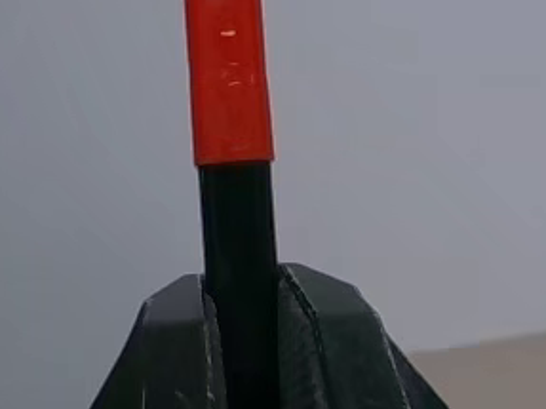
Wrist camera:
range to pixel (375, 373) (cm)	7
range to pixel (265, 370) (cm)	9
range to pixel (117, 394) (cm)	7
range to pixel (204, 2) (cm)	9
